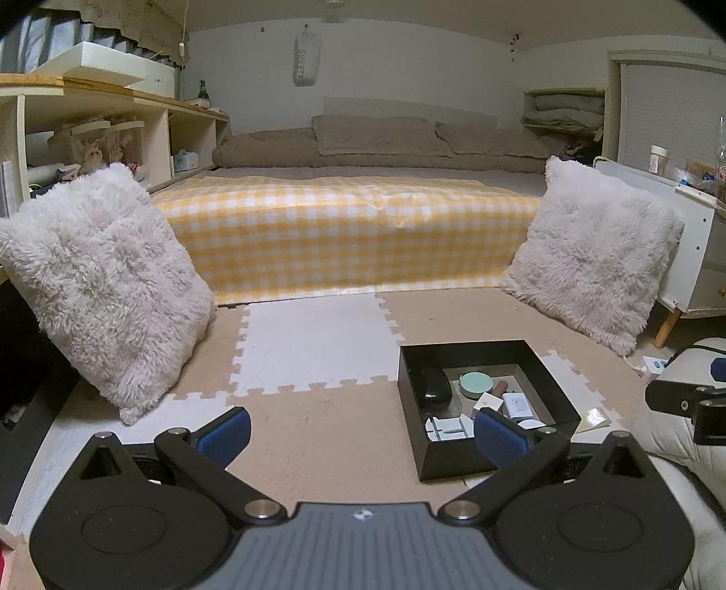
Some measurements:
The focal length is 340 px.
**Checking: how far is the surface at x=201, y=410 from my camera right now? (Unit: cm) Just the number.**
43.5

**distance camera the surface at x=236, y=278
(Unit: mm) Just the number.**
684

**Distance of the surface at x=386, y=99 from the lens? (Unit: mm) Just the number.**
1718

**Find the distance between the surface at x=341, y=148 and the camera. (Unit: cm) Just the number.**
152.6

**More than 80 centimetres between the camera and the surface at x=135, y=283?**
No

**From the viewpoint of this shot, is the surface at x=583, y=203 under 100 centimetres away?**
Yes

